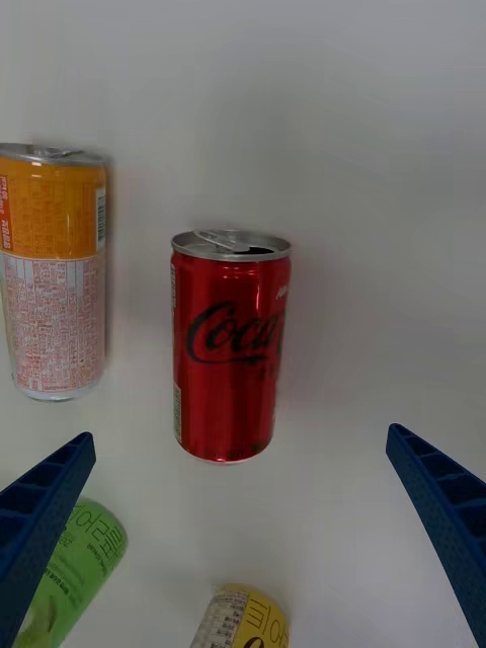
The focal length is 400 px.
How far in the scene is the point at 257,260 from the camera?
5.94 inches

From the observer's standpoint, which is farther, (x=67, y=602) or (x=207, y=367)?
(x=67, y=602)

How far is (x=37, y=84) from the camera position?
0.207m

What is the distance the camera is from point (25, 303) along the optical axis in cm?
19.6

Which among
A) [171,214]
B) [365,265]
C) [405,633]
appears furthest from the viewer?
[405,633]

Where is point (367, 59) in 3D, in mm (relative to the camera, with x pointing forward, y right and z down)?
(152, 49, -103)

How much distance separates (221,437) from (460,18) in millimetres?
187

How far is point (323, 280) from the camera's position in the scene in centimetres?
19.1

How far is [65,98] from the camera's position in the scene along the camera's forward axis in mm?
205

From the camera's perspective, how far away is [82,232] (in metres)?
0.191

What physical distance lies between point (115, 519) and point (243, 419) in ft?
0.703

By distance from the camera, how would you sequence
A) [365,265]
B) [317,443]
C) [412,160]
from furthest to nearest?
[317,443] → [365,265] → [412,160]

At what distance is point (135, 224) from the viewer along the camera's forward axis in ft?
0.711

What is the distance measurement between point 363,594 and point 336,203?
0.818ft

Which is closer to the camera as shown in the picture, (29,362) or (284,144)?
(284,144)

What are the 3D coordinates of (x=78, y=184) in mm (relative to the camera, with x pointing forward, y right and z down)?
(180, -74, -64)

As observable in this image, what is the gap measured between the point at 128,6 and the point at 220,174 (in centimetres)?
8.3

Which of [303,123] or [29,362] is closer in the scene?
[303,123]

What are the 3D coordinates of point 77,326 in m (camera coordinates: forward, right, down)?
(0.211, -0.087, 0.001)

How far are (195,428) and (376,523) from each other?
0.434 ft

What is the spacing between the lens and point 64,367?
217 millimetres

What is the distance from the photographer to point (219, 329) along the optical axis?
0.526 feet

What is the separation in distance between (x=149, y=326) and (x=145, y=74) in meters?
0.131
